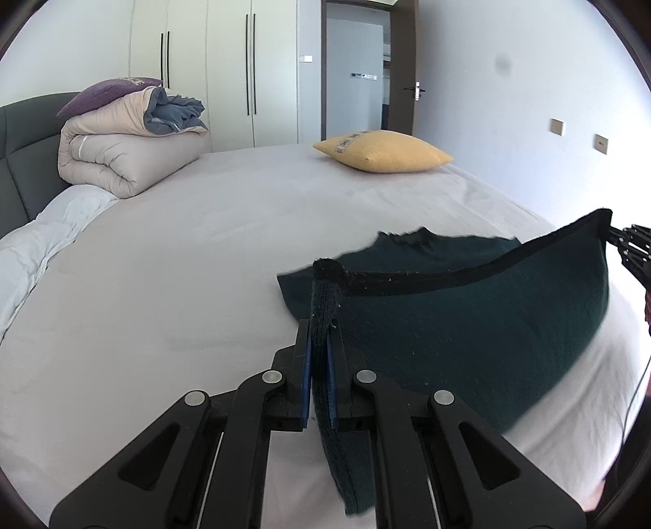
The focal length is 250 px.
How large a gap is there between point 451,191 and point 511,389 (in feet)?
2.49

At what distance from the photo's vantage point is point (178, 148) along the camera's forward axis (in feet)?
3.18

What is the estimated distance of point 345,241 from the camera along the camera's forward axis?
534mm

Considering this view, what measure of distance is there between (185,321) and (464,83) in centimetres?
237.6

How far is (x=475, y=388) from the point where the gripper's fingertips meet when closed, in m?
0.22

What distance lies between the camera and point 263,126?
1.97m

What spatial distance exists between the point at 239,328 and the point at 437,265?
1.156 feet

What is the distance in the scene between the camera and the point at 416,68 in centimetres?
175.3

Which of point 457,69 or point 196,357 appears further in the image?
point 457,69

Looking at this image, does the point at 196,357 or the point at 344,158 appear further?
the point at 344,158

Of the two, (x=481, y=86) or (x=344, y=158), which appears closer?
(x=344, y=158)

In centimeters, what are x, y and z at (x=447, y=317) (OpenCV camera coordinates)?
(17.1, 7.4, 29.1)

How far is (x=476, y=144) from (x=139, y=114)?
2184 millimetres

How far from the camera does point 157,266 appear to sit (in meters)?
0.46

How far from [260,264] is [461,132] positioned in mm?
2082

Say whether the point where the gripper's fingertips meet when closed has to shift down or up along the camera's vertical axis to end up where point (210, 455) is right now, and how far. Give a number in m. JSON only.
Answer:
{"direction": "down", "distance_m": 0.025}

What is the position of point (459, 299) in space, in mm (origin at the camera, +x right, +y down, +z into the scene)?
(204, 55, 314)

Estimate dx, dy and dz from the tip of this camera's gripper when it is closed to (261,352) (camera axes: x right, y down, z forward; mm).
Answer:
(-73, 85, 179)

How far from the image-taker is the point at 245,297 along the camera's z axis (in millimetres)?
398

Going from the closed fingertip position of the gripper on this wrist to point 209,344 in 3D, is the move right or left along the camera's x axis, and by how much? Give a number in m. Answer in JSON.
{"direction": "left", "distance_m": 0.150}

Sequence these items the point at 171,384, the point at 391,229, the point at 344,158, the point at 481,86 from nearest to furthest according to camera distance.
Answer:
1. the point at 171,384
2. the point at 391,229
3. the point at 344,158
4. the point at 481,86

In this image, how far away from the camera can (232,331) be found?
1.108 ft

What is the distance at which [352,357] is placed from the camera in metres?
0.09

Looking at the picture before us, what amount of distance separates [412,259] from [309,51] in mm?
2631

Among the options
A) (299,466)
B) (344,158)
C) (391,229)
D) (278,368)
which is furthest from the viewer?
(344,158)

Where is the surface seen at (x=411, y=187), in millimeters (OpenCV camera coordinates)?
(331, -257, 803)

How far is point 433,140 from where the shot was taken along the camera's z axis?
6.550 ft
